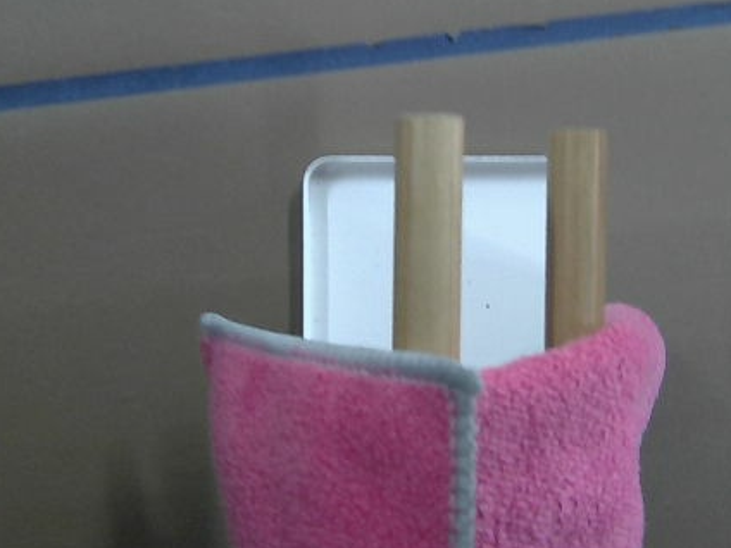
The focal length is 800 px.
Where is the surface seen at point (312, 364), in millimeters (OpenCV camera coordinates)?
(-12, 21, 185)

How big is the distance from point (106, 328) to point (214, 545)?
0.304ft

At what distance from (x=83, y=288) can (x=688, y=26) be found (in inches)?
10.10

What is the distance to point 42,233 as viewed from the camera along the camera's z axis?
1.013 ft

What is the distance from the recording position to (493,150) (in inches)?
12.19

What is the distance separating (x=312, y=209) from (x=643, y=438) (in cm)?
15.8

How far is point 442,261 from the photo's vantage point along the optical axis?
0.17 meters

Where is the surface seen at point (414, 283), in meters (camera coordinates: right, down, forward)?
(0.011, 0.002, 0.175)

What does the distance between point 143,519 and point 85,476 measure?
28 millimetres

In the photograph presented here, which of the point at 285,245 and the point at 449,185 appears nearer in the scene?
the point at 449,185

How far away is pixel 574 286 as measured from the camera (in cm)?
20.0

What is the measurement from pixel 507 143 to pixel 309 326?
105 mm

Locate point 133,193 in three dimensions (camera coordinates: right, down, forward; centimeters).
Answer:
(-8.8, -3.1, 30.8)

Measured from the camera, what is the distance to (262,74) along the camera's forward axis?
307 millimetres

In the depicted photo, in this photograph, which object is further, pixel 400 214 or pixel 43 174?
pixel 43 174

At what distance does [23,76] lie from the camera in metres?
0.31

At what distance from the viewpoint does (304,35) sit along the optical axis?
30.7 centimetres

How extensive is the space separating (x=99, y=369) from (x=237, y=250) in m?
0.07

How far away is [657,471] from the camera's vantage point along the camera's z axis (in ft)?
1.04

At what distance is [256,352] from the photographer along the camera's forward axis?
0.20 metres

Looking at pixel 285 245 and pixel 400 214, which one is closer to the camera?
pixel 400 214
